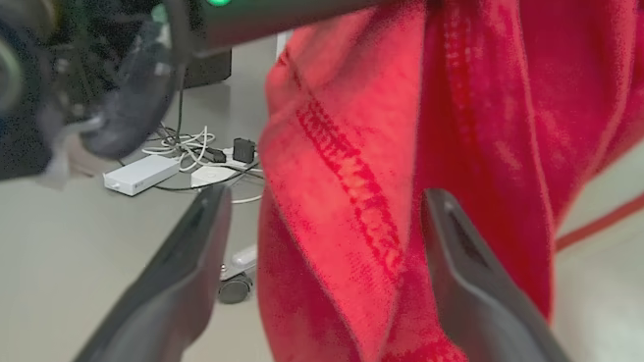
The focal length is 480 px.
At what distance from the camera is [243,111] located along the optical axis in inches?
75.62

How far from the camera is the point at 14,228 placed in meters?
1.060

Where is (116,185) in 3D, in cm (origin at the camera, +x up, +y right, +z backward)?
(-1.3, -51.8, -121.4)

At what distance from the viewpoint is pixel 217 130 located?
67.24 inches

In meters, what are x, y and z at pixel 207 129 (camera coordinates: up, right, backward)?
(0.177, -0.400, -1.682)

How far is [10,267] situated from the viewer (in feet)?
3.091

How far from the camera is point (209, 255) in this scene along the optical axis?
9.1 cm

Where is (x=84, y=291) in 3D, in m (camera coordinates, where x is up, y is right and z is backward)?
(-0.206, -0.441, -0.895)

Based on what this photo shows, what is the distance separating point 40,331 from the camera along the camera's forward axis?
2.624ft

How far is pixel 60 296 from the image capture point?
87.6 cm

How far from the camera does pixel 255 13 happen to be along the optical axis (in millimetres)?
77

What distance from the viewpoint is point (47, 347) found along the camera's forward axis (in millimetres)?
771
